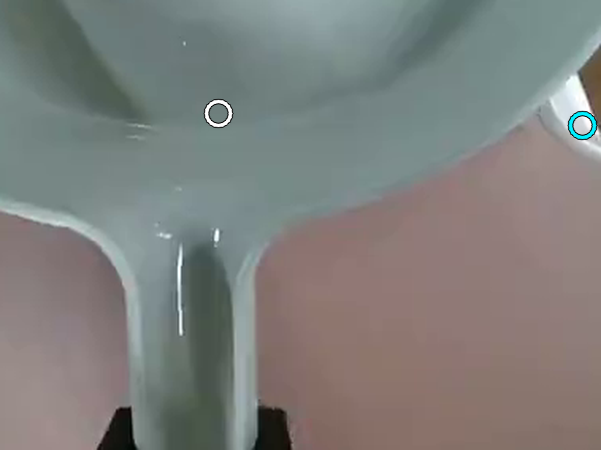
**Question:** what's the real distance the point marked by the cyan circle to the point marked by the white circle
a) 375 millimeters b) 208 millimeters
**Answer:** b

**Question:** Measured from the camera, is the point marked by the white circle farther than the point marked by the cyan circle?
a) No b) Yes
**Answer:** a

